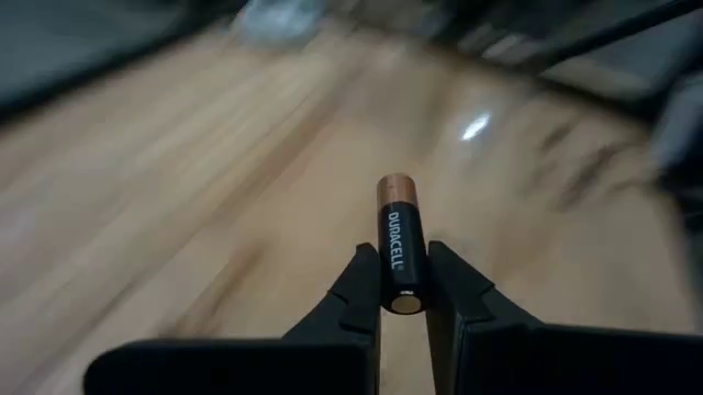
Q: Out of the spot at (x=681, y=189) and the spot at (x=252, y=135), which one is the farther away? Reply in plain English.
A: Between the spot at (x=681, y=189) and the spot at (x=252, y=135), the one lying at greater depth is the spot at (x=681, y=189).
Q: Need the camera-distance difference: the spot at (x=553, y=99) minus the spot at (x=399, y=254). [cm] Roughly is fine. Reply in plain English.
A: Seen from the camera, the spot at (x=553, y=99) lies further off than the spot at (x=399, y=254) by about 52cm.
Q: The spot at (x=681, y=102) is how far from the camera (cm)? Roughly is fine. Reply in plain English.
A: From the viewpoint of this photo, the spot at (x=681, y=102) is 54cm away.
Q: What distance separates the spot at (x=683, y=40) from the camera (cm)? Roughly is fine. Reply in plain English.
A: The distance from the camera to the spot at (x=683, y=40) is 55cm.
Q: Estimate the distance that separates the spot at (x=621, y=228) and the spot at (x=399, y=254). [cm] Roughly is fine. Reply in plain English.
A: The direct distance between the spot at (x=621, y=228) and the spot at (x=399, y=254) works out to 45cm.
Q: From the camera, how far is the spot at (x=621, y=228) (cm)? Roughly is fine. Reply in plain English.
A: The spot at (x=621, y=228) lies at roughly 42cm from the camera.
